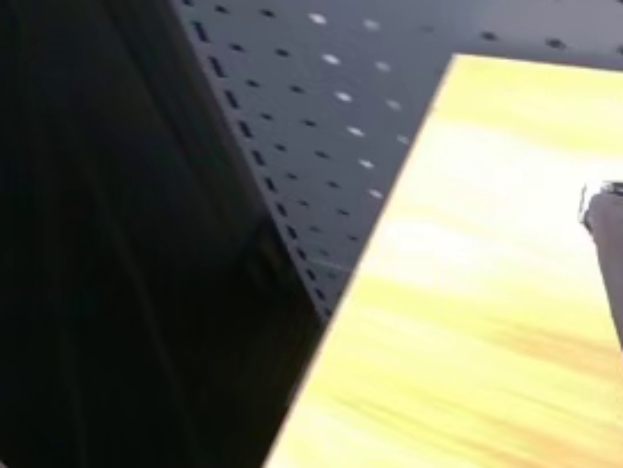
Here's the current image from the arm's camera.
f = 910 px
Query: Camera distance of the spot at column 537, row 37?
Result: Its depth is about 0.339m.
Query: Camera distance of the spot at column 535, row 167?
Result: Its depth is about 0.333m.
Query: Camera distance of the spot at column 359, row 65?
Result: Its depth is about 0.406m.
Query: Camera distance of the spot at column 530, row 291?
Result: Its depth is about 0.306m.
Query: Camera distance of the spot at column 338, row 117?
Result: Its depth is about 0.456m.
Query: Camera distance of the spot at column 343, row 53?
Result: Its depth is about 0.405m.
